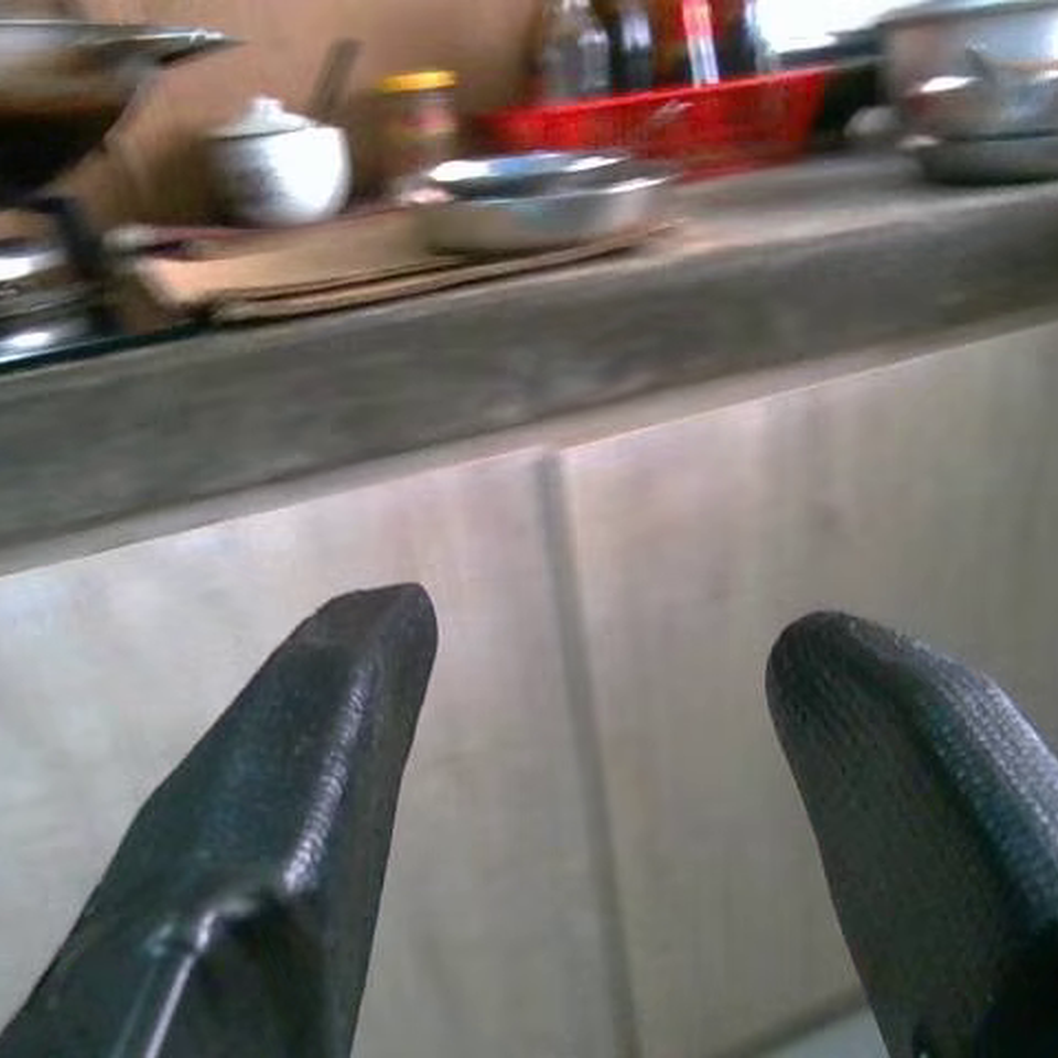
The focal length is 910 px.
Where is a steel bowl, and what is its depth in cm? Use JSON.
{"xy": [627, 199], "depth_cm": 50.3}
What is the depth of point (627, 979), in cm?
75.8
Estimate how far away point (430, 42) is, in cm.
90.3
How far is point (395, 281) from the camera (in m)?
0.502
